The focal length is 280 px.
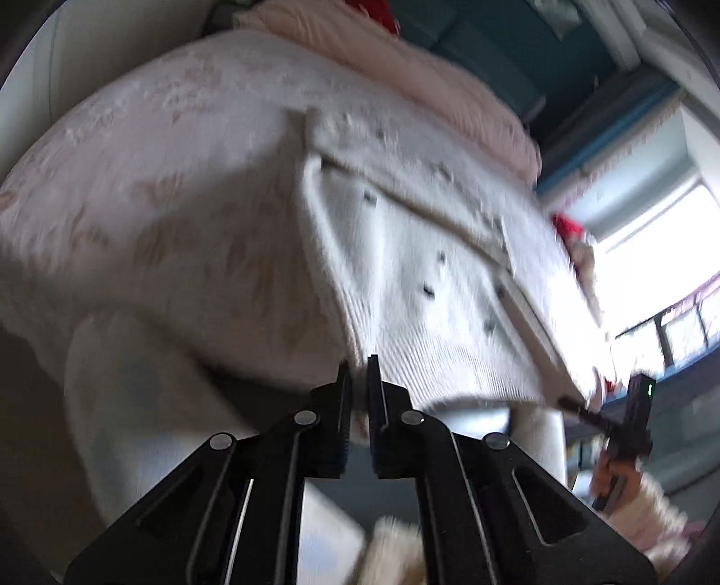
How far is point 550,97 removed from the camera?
4.782 ft

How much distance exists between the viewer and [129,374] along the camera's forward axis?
0.474ft

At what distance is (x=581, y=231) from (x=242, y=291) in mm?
2680

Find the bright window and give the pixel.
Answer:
[653, 252]

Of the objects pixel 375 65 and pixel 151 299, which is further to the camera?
pixel 375 65

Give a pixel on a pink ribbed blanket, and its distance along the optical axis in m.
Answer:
(405, 67), 0.813 m

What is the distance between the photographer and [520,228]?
0.830 m

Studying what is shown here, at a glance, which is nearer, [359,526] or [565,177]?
[359,526]

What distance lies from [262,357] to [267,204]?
172mm

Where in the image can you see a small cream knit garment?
[417, 279]

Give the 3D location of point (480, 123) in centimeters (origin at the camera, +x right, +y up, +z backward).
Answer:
(60.1, 84.2, -109.3)

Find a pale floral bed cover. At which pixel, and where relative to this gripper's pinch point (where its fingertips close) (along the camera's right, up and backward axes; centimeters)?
[157,188], offset (-20.7, 14.4, -8.7)

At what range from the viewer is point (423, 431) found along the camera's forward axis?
0.226 feet

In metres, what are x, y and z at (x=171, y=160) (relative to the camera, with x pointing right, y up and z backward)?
(-0.215, 0.153, -0.240)

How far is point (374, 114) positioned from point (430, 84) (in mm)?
566

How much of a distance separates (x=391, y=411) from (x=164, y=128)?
402 millimetres

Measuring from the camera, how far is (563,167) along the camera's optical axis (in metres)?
1.629

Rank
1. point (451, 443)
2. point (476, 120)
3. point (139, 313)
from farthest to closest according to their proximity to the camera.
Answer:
point (476, 120) > point (139, 313) > point (451, 443)

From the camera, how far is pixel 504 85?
143.7 centimetres

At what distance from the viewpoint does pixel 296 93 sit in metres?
0.456

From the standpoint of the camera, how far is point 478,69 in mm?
1359
